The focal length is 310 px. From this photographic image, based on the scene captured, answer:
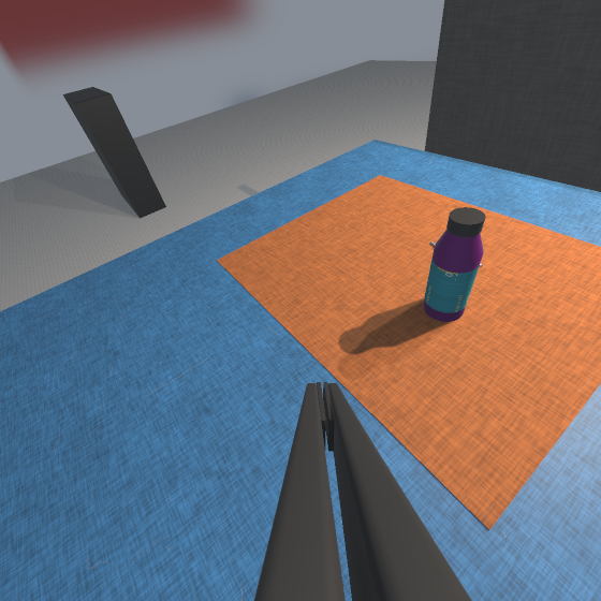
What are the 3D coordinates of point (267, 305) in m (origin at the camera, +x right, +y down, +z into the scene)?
(-0.044, 0.006, 0.412)

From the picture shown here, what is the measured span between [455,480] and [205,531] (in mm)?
201

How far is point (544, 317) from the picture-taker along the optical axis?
33.6cm

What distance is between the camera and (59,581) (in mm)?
234

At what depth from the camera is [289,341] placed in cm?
36.4

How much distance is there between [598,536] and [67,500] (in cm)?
41.6

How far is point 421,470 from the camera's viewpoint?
0.824ft

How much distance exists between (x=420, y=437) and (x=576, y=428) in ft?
0.417

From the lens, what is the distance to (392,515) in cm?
6.2

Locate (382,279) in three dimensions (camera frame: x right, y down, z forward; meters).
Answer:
(0.111, -0.028, 0.415)

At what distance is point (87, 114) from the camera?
69.36 inches

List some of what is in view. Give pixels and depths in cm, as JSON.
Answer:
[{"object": "bottle", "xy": [454, 265], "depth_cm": 29.6}]

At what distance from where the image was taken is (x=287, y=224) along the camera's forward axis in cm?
55.0

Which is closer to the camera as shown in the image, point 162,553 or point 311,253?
point 162,553

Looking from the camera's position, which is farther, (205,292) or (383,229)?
(383,229)

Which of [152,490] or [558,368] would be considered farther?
[558,368]

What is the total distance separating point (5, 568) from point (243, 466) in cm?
19.7

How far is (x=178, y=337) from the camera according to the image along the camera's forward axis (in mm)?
395
